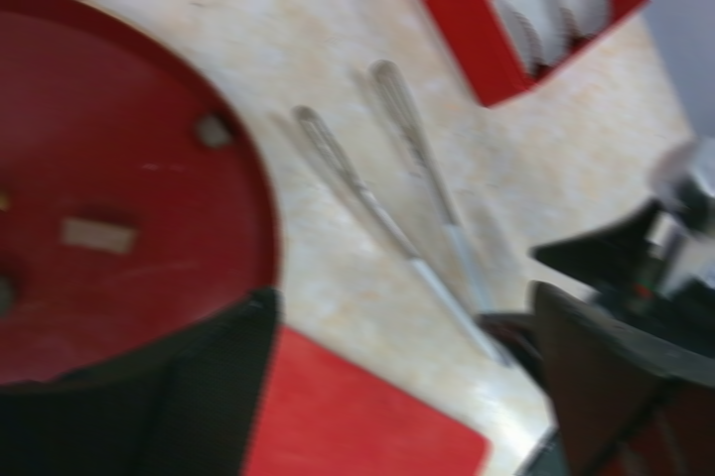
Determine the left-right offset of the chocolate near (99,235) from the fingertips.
183mm to the left
